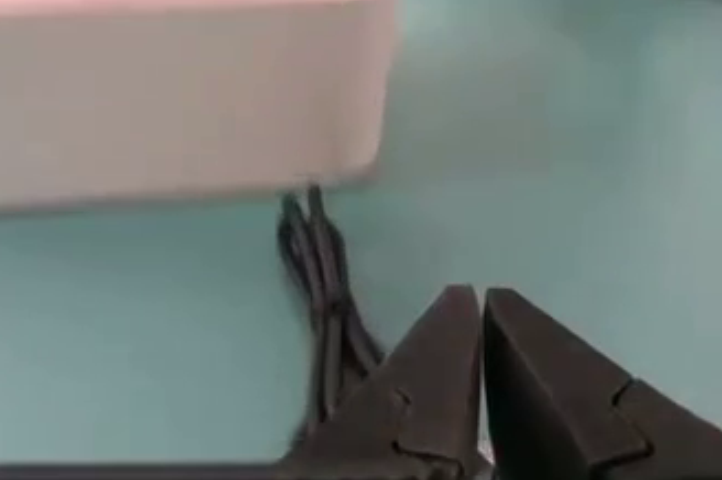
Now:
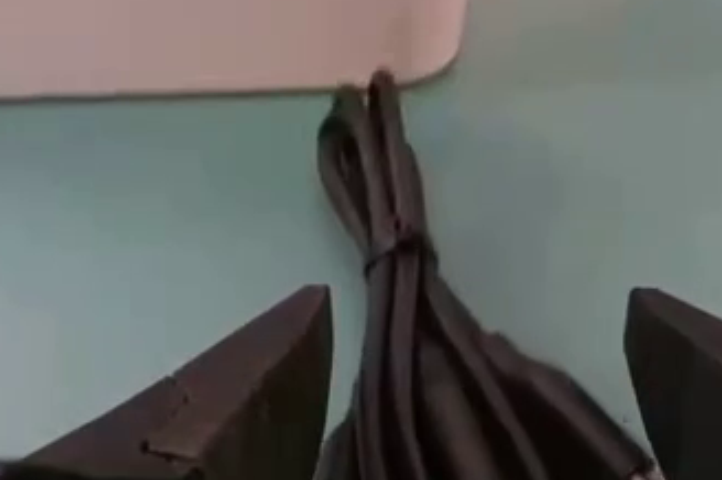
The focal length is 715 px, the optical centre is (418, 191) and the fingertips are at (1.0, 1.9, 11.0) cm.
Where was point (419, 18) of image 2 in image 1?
[345, 136]
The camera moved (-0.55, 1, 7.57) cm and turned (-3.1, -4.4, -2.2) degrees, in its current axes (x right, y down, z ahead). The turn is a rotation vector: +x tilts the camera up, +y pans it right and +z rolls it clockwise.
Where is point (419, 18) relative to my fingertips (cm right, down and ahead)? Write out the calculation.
In image 1: (345, 136)
Lens distortion: small
Corrected for the turn = (345, 136) rotated by (3.1, 4.4, 2.2) degrees = (403, 96)
Parallax in y = 96 - 18 = 78 px
Pixels from centre = 96 - 191 = -95 px
Depth = (focal length × move down - pixels from centre × move ahead) / parallax = (715 × 1 - (-95) × 7.57) / 78 = (715 - (-719.15)) / 78 = 1434.15 / 78 = 18.4 cm
Right of the camera = (x - centre x) × depth / focal length = (419 - 418) × 18.4 / 715 = 0.0 cm
Down from the camera = (y - centre y) × depth / focal length = (18 - 191) × 18.4 / 715 = -4.5 cm
Offset = (right, down, depth) - fingertips = (0.0, -4.5, 18.4) - (1.0, 1.9, 11.0) = (-1.0, -6.4, 7.4) cm
Between the fingers? no
